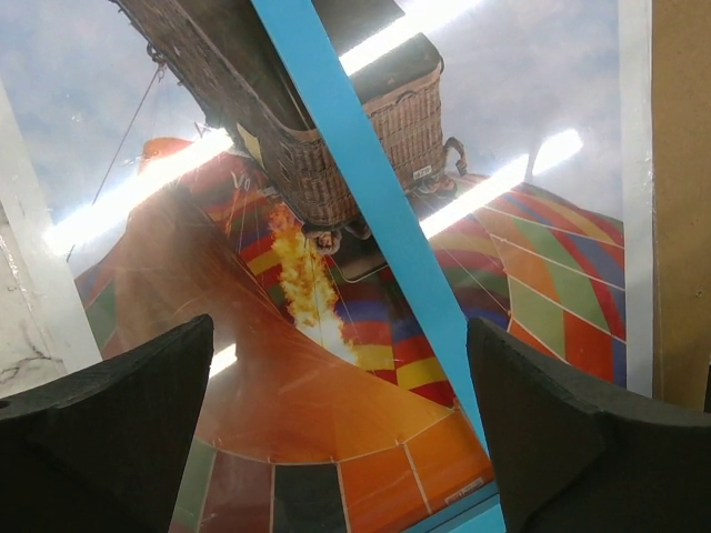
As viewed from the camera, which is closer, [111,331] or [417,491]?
[111,331]

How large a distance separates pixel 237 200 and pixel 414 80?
9.6 centimetres

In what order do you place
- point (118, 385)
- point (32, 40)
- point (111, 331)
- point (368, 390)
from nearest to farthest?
point (118, 385) → point (32, 40) → point (111, 331) → point (368, 390)

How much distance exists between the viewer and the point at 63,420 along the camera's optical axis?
0.241ft

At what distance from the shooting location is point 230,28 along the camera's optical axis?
178 mm

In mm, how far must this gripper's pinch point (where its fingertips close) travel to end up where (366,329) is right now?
71

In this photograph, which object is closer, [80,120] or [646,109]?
[80,120]

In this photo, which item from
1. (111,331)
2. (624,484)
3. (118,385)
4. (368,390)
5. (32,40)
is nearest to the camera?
(624,484)

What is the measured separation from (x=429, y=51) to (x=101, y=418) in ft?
0.606

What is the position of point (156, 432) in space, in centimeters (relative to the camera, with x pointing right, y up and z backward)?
(-5.0, -4.0, -10.7)

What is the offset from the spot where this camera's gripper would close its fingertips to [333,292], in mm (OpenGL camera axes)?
(-6, 9, -63)

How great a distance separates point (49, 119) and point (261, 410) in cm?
16.0

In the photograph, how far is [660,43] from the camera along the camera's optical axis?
0.689 feet

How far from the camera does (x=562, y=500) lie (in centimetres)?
8.0

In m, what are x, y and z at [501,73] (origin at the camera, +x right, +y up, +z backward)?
(0.066, 0.092, -0.200)

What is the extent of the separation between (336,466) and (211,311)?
4.25 inches

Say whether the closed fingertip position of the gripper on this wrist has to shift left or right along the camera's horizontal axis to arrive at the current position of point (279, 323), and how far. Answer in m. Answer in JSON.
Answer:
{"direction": "left", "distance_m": 0.032}

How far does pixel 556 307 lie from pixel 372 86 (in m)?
0.148

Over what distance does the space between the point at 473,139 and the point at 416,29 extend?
0.055 meters

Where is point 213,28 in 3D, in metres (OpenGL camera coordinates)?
(-0.060, 0.100, -0.177)

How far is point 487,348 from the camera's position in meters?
0.126

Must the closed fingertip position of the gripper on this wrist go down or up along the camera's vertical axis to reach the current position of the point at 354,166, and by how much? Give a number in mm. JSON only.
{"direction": "up", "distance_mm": 62}

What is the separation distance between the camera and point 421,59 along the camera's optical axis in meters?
0.192

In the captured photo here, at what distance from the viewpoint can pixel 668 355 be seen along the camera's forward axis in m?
0.252

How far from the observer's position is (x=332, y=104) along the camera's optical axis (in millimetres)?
171

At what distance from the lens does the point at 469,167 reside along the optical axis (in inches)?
8.17

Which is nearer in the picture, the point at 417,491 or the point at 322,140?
the point at 322,140
